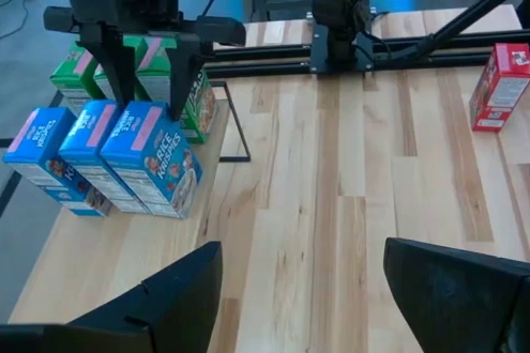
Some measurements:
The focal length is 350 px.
Query: I need to know whether the green cereal box at column 153, row 71 is less than 0.65m from the hand's fingertips. Return a boolean.
Result: true
Query: Current distance from fingertips to the blue cereal box at column 32, row 156, in metres? Reply in plain English.
Result: Distance from the claw tips to the blue cereal box at column 32, row 156 is estimated at 0.335m.
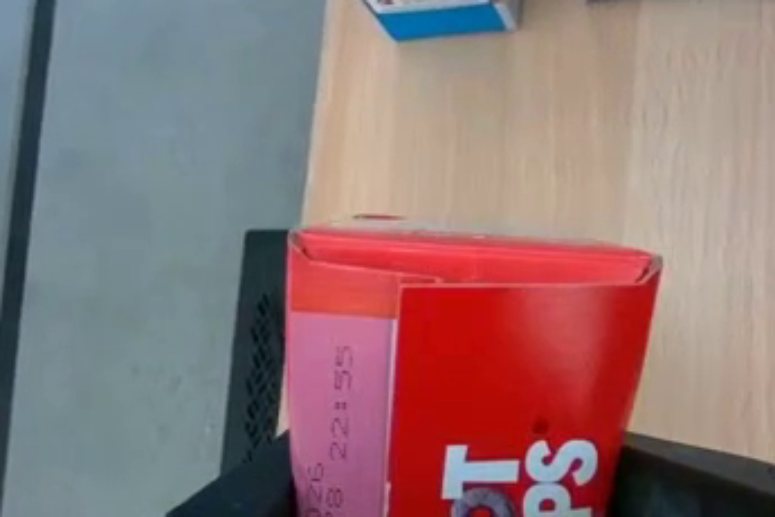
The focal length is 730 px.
Query: I need to know whether the red cereal box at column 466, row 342 is less than 0.021m from the hand's fingertips. Return a boolean.
Result: false
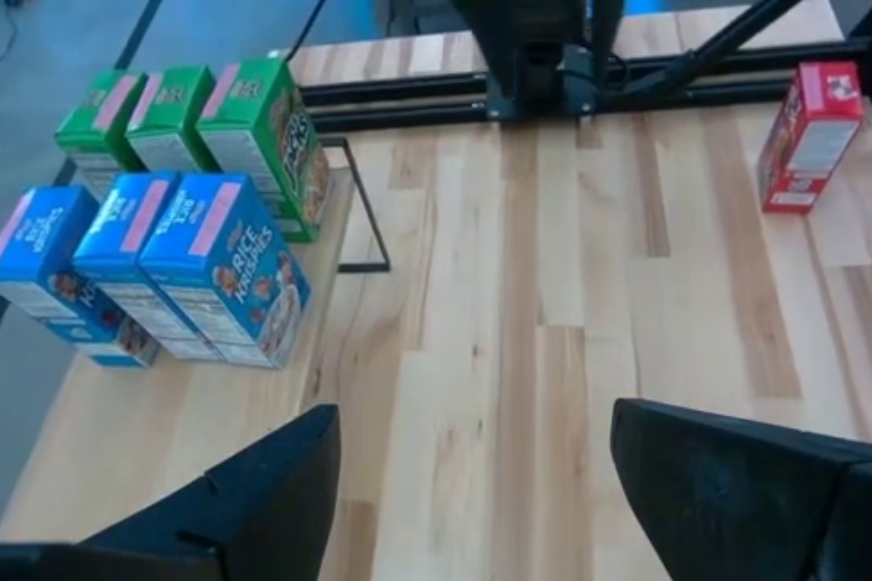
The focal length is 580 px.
Query: I need to know whether the green cereal box at column 165, row 137 is less than 0.77m from the hand's fingertips. Return a boolean.
Result: true
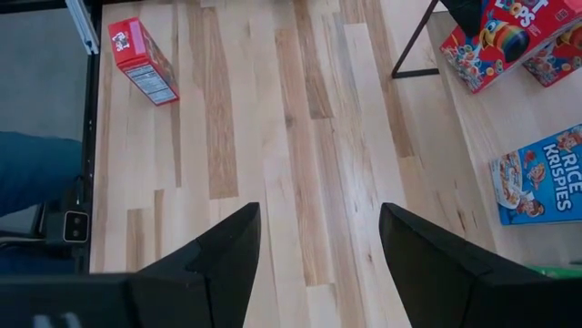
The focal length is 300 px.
Query: I need to know whether the red cereal box at column 522, row 23 is less than 0.1m from the hand's fingertips. Return a boolean.
Result: false
